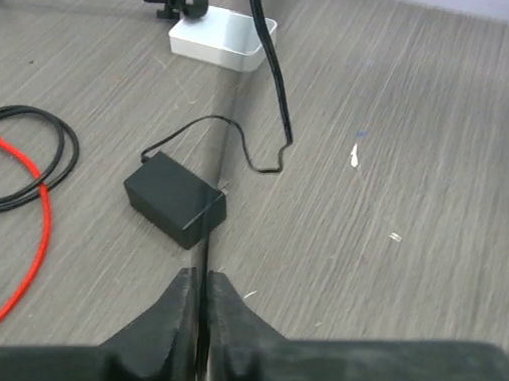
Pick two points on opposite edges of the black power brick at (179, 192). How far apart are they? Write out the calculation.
Actual size ≈ 5.0 cm
Edge pixels: (155, 224), (194, 174)
Size in the image = √((194 − 155)² + (224 − 174)²) = 63 px
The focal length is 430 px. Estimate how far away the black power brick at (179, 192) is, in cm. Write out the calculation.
Depth = focal length × actual size / size in the image = 430 × 5.0 / 63 = 34.1 cm
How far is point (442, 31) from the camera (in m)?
0.49
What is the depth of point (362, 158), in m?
0.38
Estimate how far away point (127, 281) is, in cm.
32.2
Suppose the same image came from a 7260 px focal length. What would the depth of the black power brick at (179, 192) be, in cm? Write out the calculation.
Depth = focal length × actual size / size in the image = 7260 × 5.0 / 63 = 576.2 cm
